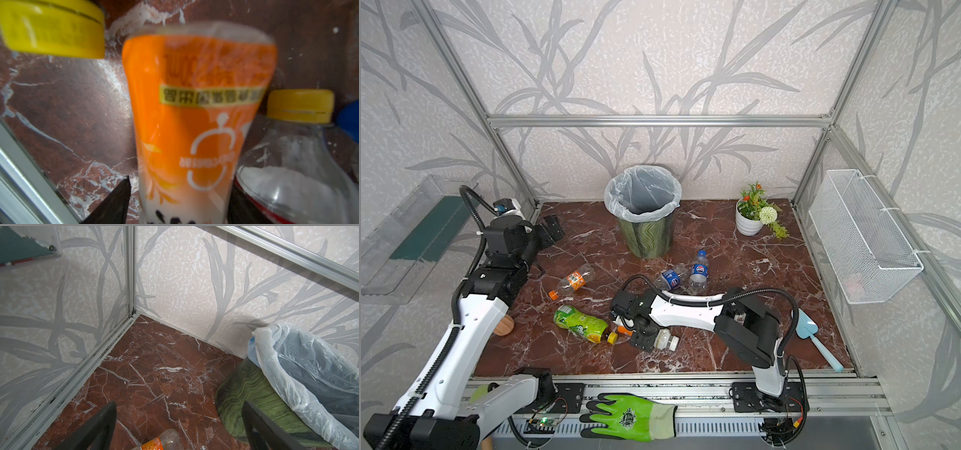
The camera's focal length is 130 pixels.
**Could you tell me how far to the left or right the green-striped bin at 252,391 is from the fingers?**
I'd say 16.4 cm to the right.

**Along the gripper's pointing direction, how far is the fingertip plane from the green-striped bin at 252,391?**
13.4 cm ahead.

